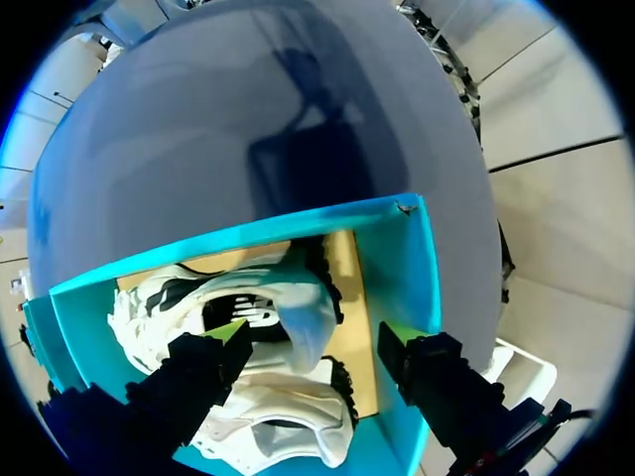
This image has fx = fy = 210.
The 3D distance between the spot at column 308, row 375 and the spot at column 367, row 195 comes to 21cm.
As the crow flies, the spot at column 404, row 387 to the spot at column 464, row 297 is 24cm.
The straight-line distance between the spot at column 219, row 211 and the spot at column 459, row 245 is 30cm.
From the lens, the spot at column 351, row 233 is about 22cm away.
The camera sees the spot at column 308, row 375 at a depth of 20cm.
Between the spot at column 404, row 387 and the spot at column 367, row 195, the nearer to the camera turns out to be the spot at column 404, row 387.
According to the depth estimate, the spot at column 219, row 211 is 22cm from the camera.
